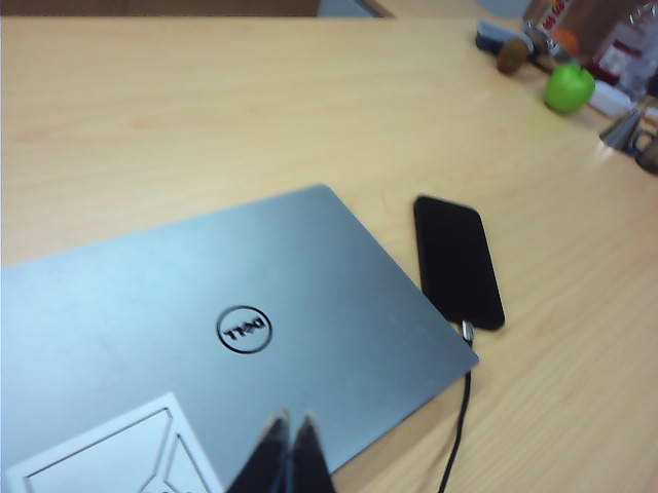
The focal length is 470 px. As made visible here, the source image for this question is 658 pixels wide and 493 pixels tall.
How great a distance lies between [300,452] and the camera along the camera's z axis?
0.282ft

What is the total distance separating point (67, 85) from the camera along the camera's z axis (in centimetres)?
48.9

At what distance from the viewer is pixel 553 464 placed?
14.36 inches

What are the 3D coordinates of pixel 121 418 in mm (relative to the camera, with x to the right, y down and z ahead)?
(-126, 100, 274)

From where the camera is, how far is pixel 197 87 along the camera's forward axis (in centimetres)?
55.8

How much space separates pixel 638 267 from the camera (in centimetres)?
59.2

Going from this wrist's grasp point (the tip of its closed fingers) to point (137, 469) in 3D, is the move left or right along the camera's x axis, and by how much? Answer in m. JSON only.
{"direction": "left", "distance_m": 0.101}

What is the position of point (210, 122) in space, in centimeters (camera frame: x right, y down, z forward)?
(-14.2, -14.0, 52.2)

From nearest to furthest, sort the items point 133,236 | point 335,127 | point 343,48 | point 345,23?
point 133,236 < point 335,127 < point 343,48 < point 345,23

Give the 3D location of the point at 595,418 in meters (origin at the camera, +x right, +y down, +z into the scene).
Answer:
(0.225, 0.149, 0.408)

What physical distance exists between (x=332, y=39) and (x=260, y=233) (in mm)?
499

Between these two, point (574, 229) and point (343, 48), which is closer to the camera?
point (574, 229)

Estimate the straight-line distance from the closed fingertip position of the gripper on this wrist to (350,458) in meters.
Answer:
0.229

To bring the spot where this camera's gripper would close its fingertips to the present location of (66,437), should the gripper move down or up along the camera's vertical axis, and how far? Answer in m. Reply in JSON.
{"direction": "down", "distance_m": 0.067}

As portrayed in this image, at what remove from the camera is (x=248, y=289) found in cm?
36.2

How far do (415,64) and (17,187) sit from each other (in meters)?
0.638

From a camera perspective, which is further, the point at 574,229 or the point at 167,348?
the point at 574,229

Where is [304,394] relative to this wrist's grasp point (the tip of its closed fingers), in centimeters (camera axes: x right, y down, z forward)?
(-1.3, 6.3, 22.4)

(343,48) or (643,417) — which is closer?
(643,417)

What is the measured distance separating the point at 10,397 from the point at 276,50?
0.569 m

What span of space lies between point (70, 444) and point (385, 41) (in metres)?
0.783

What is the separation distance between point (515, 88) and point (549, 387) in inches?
25.03

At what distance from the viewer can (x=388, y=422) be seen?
12.79 inches

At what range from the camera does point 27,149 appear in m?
0.415

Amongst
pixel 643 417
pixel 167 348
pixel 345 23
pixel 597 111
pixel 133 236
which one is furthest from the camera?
pixel 597 111

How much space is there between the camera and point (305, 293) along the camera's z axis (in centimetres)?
37.6

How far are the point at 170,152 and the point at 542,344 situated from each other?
16.14 inches
